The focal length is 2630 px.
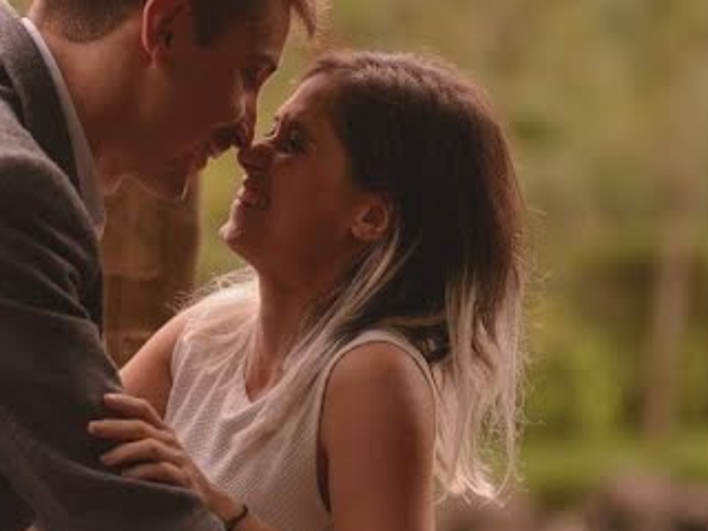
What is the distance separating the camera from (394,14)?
53.7ft

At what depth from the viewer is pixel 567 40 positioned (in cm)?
1640

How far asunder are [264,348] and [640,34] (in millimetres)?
14080

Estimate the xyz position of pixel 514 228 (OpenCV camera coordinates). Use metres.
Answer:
(0.16, -0.04, 2.63)

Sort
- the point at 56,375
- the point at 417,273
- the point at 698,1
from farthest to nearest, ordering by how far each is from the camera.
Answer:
1. the point at 698,1
2. the point at 417,273
3. the point at 56,375

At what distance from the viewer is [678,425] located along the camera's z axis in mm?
18301

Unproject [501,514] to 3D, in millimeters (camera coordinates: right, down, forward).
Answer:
(806, 1362, 14387)

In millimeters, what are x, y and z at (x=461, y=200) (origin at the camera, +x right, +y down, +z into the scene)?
(106, -64, 2614)

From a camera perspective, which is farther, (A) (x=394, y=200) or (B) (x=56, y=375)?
(A) (x=394, y=200)

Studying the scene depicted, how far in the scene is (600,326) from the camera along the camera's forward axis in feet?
58.0

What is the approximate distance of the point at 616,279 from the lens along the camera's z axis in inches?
702

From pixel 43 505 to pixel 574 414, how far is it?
15.2 meters

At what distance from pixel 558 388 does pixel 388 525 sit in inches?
588

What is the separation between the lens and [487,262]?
2620 mm

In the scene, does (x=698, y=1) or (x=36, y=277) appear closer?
(x=36, y=277)

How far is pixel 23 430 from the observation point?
7.16 ft

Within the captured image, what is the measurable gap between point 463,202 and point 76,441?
1.89 ft

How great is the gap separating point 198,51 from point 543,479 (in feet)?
42.9

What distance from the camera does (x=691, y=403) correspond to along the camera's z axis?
18419 millimetres

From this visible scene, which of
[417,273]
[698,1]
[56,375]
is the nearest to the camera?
[56,375]

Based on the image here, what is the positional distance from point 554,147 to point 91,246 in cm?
1457

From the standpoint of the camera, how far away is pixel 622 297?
17.9m

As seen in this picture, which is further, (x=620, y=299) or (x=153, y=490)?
(x=620, y=299)
